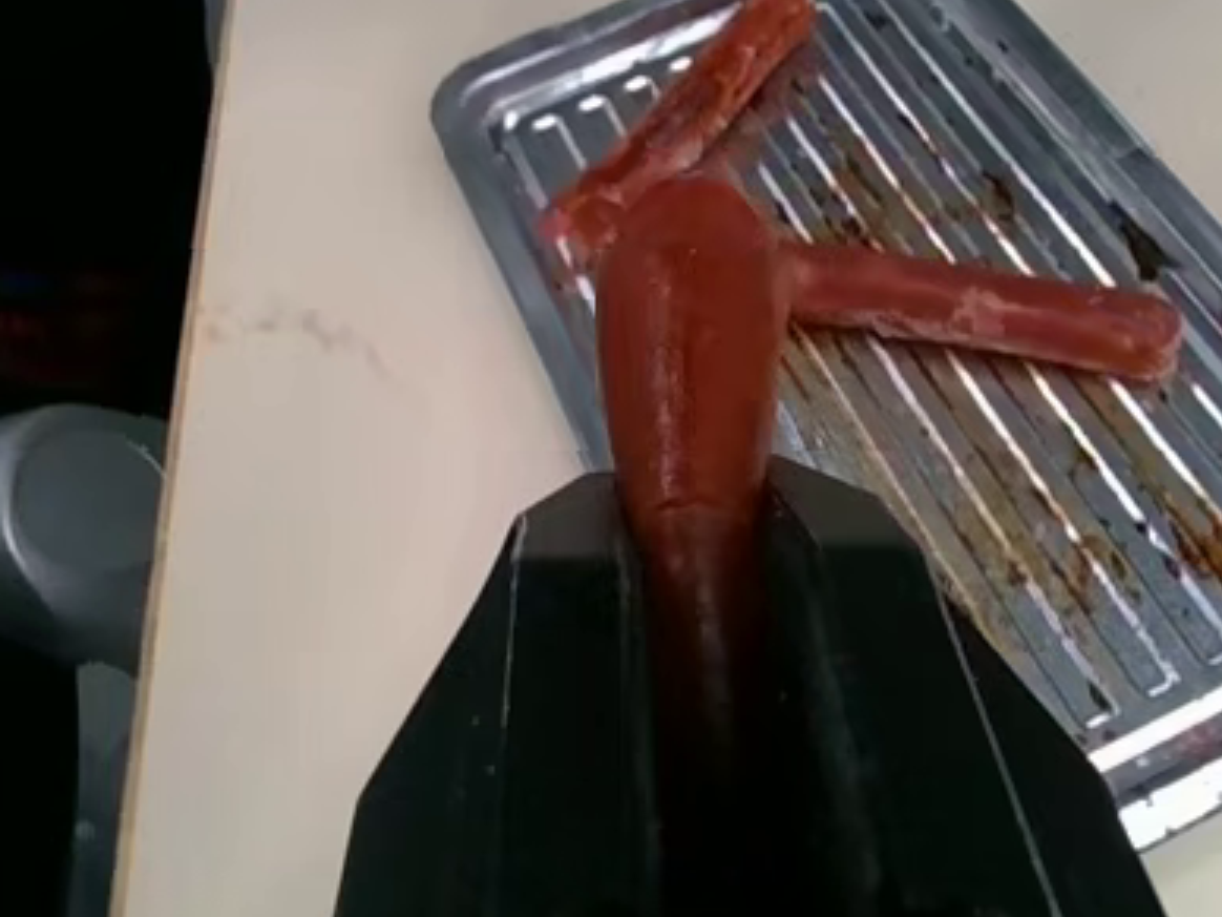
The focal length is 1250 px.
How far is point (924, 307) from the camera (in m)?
0.249
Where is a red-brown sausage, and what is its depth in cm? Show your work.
Pixel: (1125, 335)
Edges: (974, 349), (987, 268)
Size in the image = sqrt((987 - 974)^2 + (349 - 268)^2) = 82 px
Real size: about 1.6 cm
Distance = focal length * real size / size in the image = 1250 * 1.6 / 82 = 24.4 cm
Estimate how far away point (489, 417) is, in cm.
27.6
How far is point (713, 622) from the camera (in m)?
0.078
